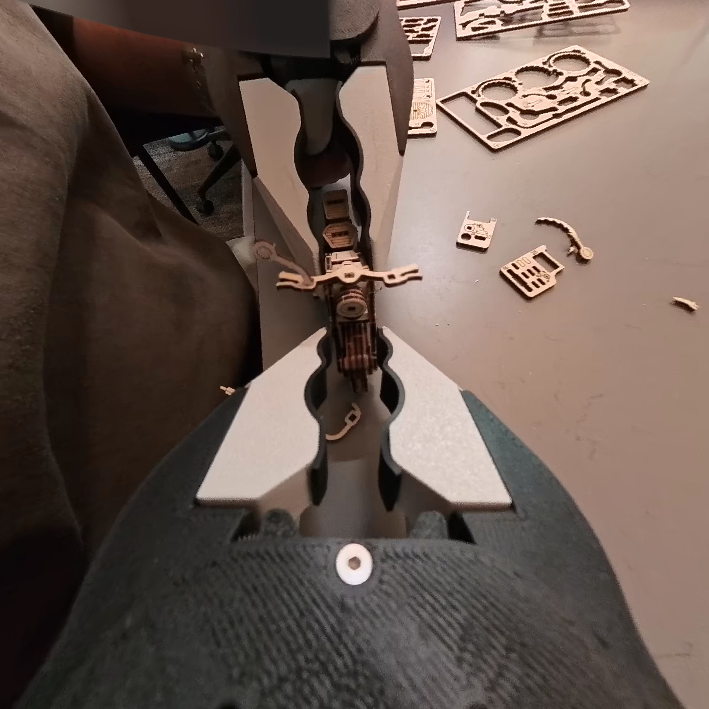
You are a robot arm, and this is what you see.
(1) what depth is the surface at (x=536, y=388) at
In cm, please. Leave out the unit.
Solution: 16.5
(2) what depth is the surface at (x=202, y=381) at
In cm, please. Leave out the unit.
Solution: 18.2
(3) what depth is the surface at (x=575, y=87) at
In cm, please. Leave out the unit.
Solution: 27.3
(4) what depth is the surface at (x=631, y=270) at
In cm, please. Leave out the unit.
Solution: 19.2
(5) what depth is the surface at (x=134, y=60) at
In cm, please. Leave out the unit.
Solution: 25.1
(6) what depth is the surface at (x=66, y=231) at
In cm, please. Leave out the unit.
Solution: 16.6
